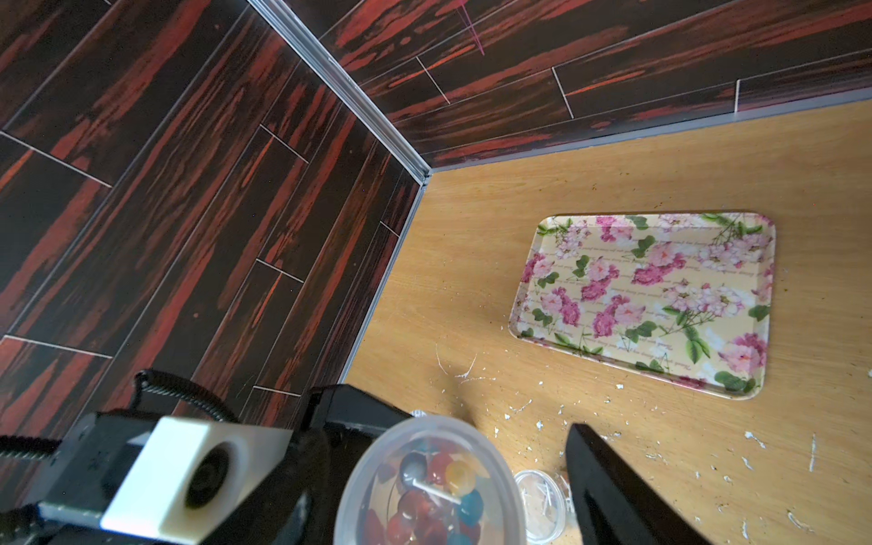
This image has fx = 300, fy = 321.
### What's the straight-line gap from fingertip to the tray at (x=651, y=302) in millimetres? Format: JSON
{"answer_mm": 414}

